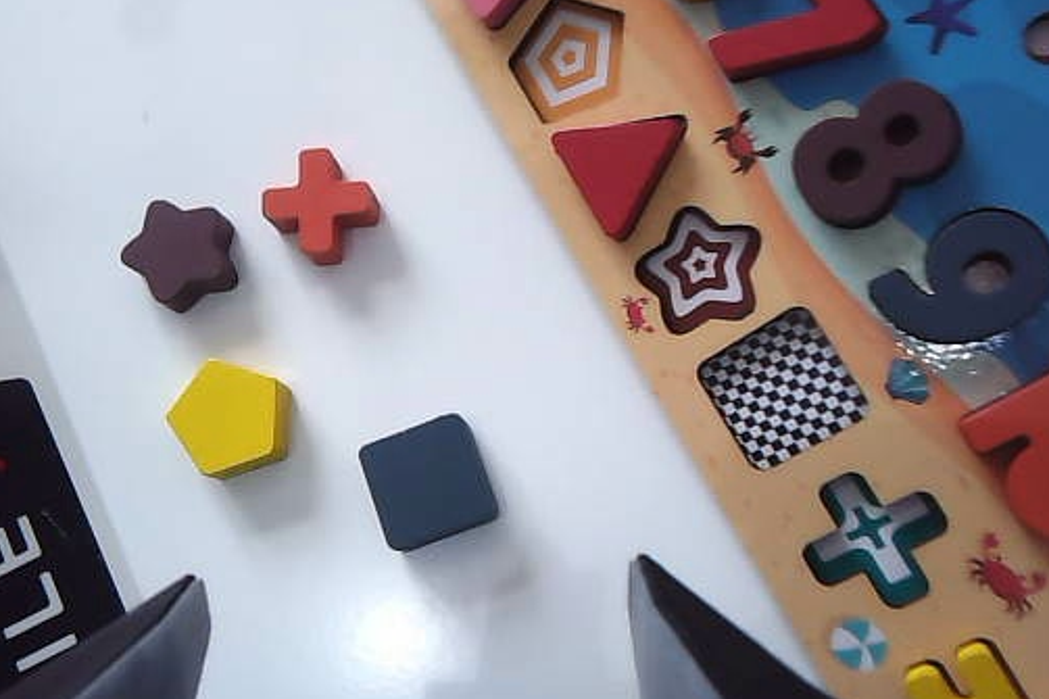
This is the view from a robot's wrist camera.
Is the yellow pentagon at <230, 418> thinner than 1.4cm in width? Yes or no?
no
Against the yellow pentagon at <230, 418>, is the puzzle board at <906, 541> positioned right or left in this shot?
right
Up or down in the image: which way must the yellow pentagon at <230, 418> move to reach the puzzle board at <906, 541>?
down
